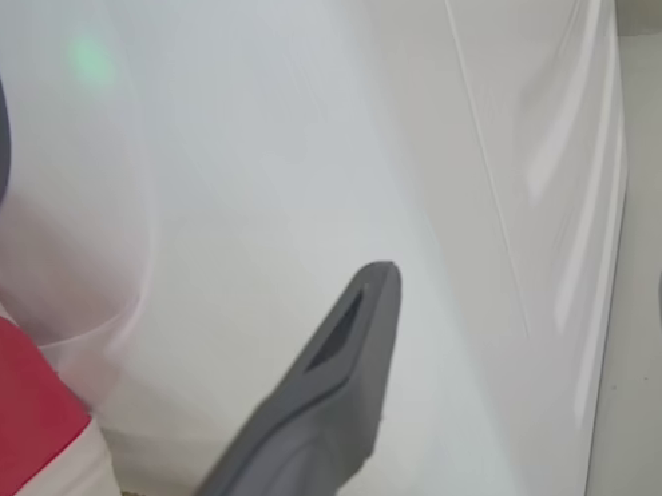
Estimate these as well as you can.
**Estimate depth: the point at (266, 257). No need to be exact. Tell me briefly.**
The depth is 223 mm.

**The point at (244, 380) vs the point at (67, 55), which is nearer the lens? Tell me briefly.**
I'd say the point at (67, 55).

**Estimate the distance that separates the point at (166, 27) and the point at (266, 257). No need to be exact. Tell me briefly.**
Just about 81 mm.

**Let me know the depth of the point at (439, 226). No need to be exact. Tell me briefly.**
Around 194 mm.

**Which lies at a shorter distance from the camera: the point at (305, 173) or the point at (650, 47)? Tell me briefly.**
the point at (305, 173)

**Tell me how far it is between the point at (439, 226) and the point at (305, 173). No need to be exact. Tell me briefly.**
About 42 mm apart.

